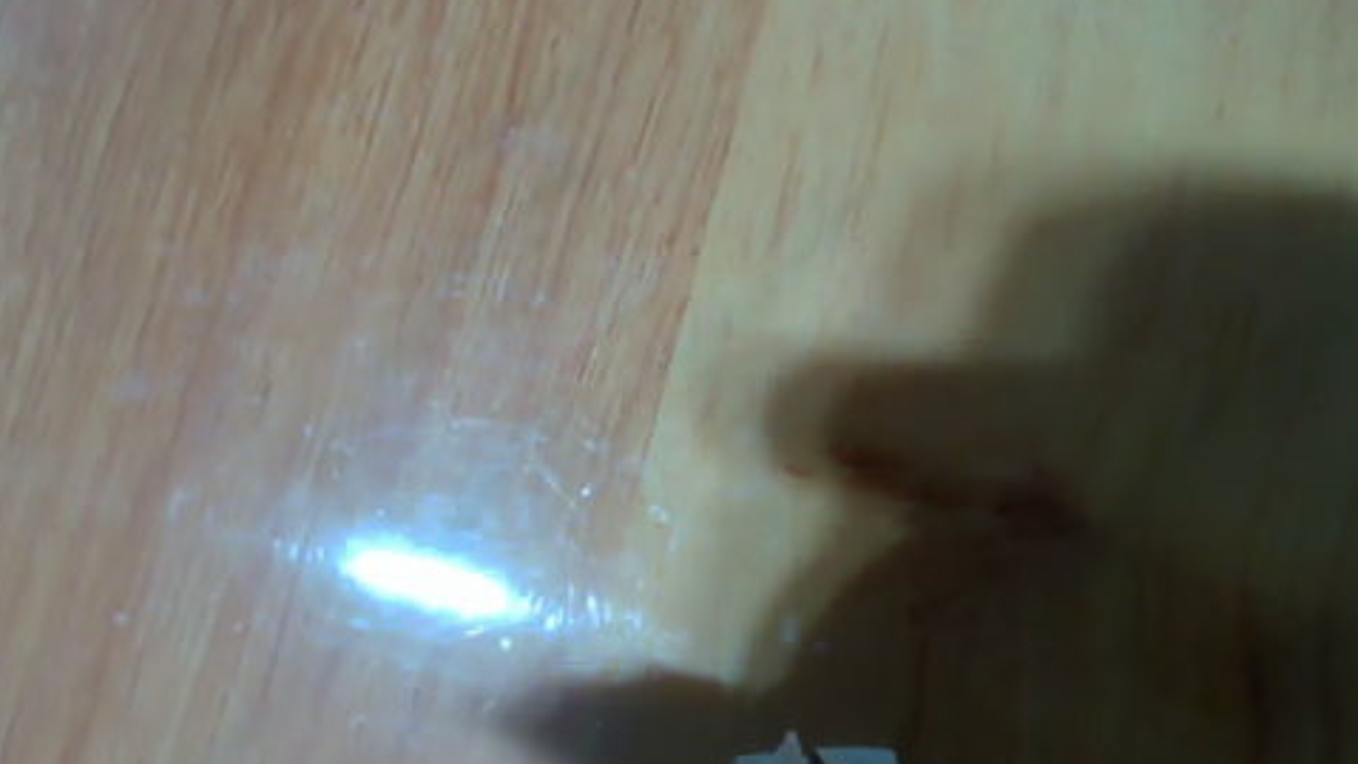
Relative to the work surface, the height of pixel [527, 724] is 0.0 centimeters.
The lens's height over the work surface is 27.1 centimeters.
